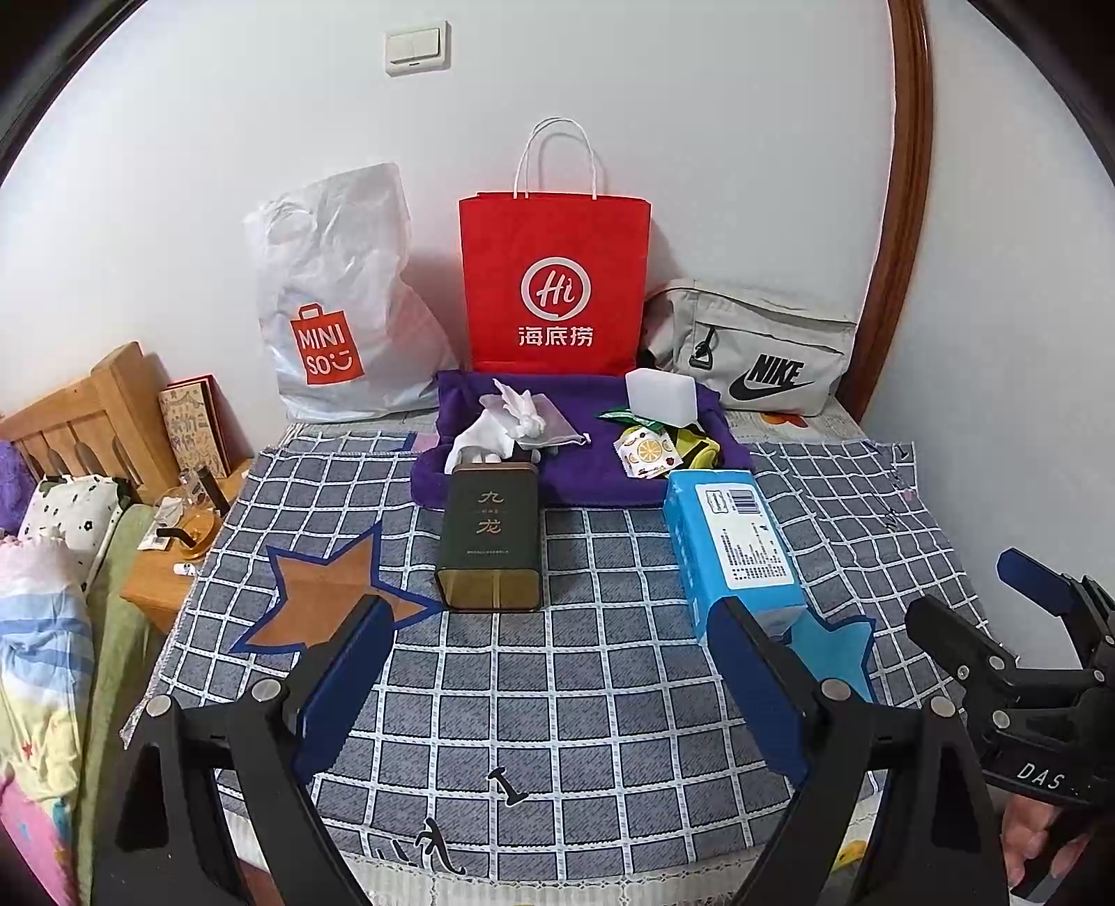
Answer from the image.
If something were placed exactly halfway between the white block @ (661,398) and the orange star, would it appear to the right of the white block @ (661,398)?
No.
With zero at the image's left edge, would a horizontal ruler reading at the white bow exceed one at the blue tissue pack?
No.
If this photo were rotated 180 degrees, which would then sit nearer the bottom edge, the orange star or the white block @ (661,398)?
The white block.
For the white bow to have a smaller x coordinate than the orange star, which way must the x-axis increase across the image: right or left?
Left.
